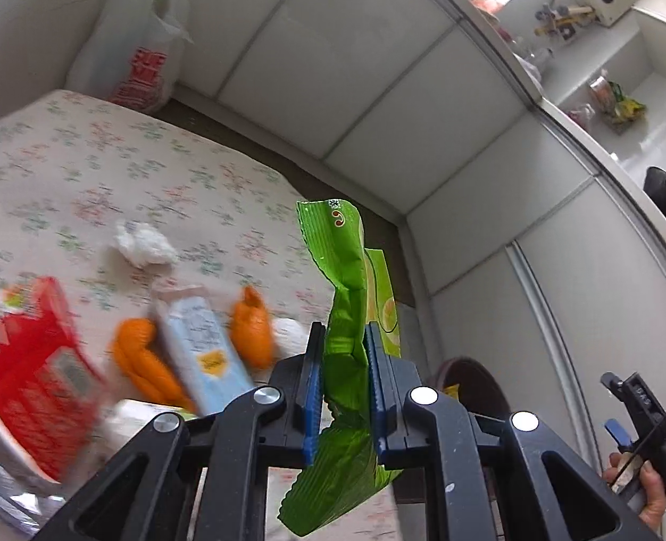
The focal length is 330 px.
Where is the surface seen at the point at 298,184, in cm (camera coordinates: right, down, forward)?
(-11.0, -27.2, 101.3)

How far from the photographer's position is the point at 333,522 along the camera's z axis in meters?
0.252

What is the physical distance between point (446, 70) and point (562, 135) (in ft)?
1.324

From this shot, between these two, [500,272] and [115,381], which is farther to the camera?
[500,272]

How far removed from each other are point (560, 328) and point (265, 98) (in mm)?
986

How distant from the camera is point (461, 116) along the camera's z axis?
90.5 cm

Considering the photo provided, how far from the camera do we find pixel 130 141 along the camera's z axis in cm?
34.4

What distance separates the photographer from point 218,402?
0.758ft

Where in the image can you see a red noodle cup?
(27, 369)

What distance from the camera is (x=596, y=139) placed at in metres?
0.988

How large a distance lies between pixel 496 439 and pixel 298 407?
5.0cm

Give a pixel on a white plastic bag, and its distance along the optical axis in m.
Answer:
(139, 29), 0.474 m

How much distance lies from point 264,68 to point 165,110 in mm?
315

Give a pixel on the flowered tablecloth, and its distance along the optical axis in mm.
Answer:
(86, 157), 286 mm

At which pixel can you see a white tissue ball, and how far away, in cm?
[144,242], 26.6 cm

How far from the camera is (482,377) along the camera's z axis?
1.790 feet

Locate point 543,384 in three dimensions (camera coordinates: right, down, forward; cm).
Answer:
(46.6, 26.4, 59.4)

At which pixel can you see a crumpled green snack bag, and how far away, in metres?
(347, 284), 0.113 metres

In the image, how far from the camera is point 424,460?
6.5 cm

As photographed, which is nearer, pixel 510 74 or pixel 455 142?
pixel 510 74

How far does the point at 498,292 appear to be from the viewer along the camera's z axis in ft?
2.584

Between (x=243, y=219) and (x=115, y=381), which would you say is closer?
(x=115, y=381)

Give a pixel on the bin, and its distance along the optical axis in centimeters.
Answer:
(469,380), 55.3 centimeters
